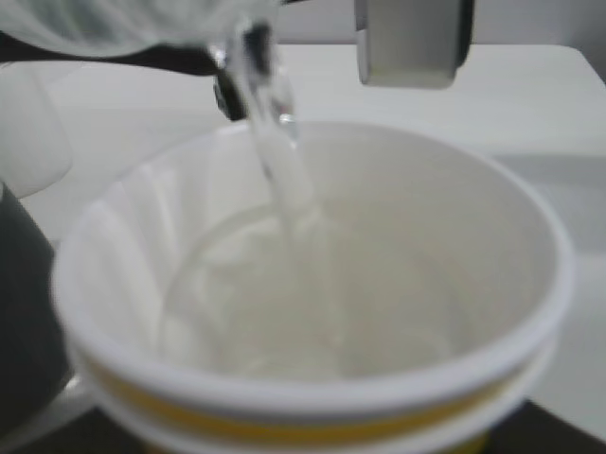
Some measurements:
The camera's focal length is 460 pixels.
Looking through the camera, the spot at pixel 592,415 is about 0.170 m away.
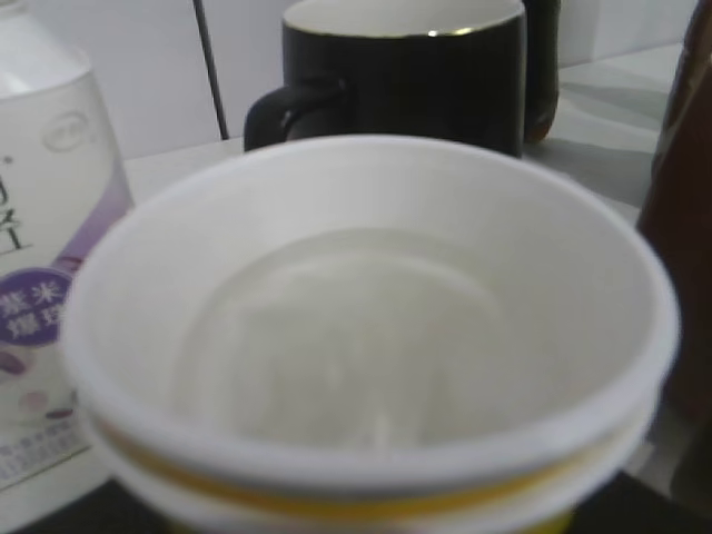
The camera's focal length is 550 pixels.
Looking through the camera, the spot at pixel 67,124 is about 0.110 m away.
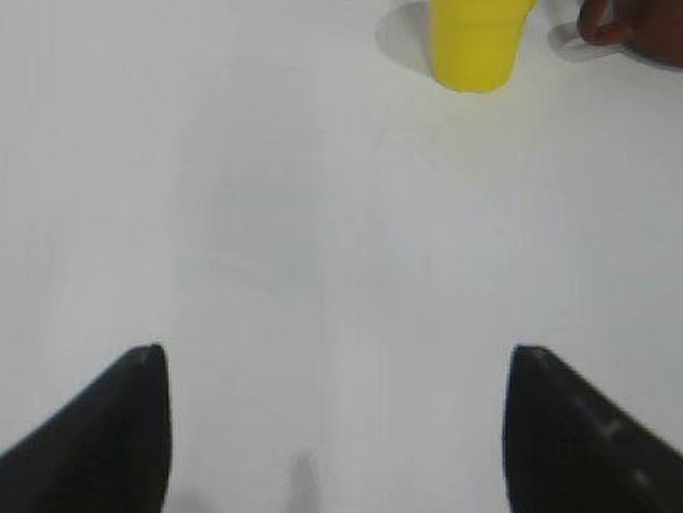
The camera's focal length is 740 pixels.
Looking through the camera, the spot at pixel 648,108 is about 0.417 m away.
